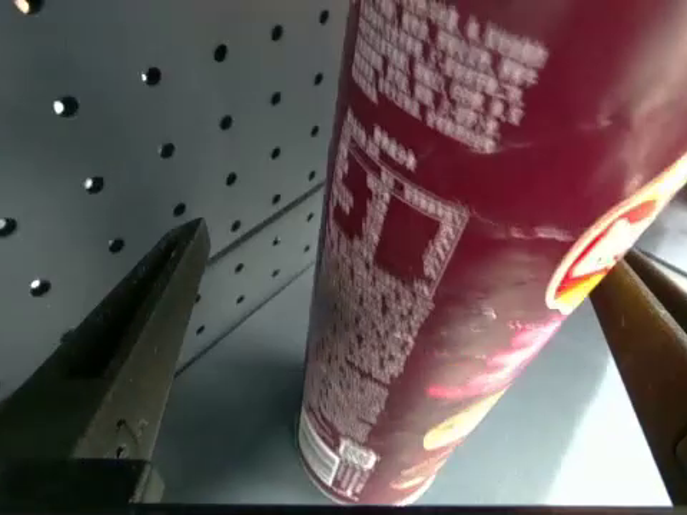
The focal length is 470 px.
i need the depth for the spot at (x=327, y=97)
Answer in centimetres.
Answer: 20.5 centimetres.
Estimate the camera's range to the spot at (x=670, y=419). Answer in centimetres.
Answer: 8.5 centimetres.
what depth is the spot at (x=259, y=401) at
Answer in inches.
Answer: 7.8 inches.
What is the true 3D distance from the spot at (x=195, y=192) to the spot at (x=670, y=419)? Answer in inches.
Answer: 6.0 inches.
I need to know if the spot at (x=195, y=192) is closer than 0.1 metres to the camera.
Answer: No.
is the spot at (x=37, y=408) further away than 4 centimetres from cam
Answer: Yes.
